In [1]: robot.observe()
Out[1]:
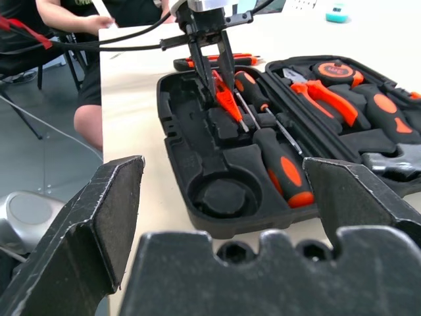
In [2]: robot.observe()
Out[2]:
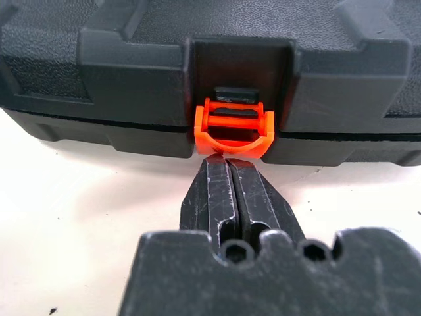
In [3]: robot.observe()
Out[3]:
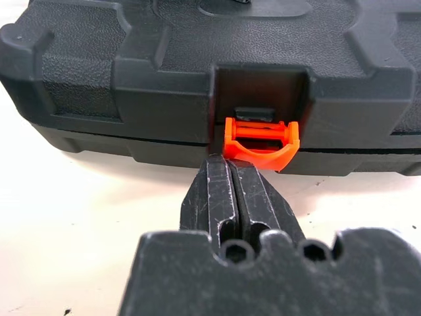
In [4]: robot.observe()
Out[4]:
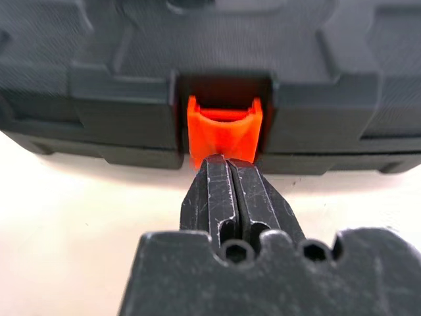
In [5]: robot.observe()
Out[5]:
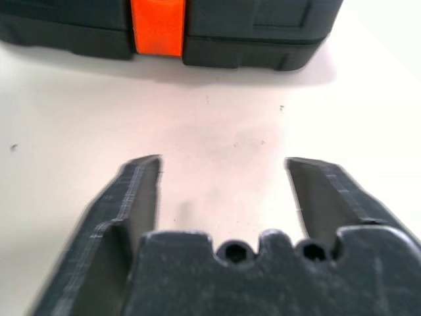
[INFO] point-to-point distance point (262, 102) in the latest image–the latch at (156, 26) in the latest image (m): 0.084
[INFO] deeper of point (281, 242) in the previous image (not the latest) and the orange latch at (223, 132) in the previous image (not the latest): orange latch at (223, 132) in the previous image (not the latest)
